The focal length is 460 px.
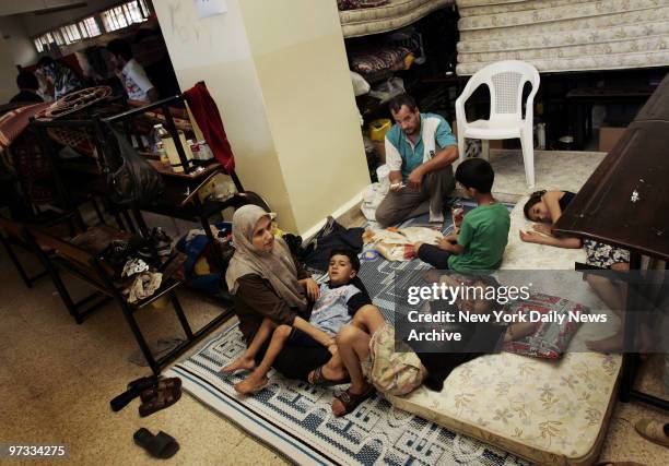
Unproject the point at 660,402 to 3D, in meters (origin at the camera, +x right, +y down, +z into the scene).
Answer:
(1.23, 0.64, 1.74)

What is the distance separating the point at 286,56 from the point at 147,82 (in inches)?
68.9

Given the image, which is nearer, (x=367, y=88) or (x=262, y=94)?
(x=262, y=94)

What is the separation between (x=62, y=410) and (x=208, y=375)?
2.73 ft

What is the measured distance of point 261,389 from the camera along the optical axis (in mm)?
2273

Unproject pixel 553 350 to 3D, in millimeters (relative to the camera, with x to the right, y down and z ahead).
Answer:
(902, 486, 1902)

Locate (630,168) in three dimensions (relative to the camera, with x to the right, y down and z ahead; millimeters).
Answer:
(1059, -231, 1654)

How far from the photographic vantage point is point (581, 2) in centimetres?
345

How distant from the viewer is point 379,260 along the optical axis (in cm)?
309

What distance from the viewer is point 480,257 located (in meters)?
2.47

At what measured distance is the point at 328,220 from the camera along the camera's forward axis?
350cm

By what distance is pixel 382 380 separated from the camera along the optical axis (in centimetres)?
190

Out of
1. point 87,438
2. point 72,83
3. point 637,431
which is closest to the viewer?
point 637,431

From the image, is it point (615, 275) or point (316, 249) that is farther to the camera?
point (316, 249)

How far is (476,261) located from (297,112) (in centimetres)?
159

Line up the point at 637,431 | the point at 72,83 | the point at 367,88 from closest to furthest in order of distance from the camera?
the point at 637,431, the point at 367,88, the point at 72,83

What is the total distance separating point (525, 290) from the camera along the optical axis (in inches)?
92.1

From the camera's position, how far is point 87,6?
5961 millimetres

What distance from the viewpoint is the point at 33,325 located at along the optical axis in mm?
3418

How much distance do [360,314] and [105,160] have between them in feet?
5.14

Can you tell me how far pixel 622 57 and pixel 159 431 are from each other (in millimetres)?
3890

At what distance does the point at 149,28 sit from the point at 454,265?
3956mm

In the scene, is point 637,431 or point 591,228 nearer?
point 591,228
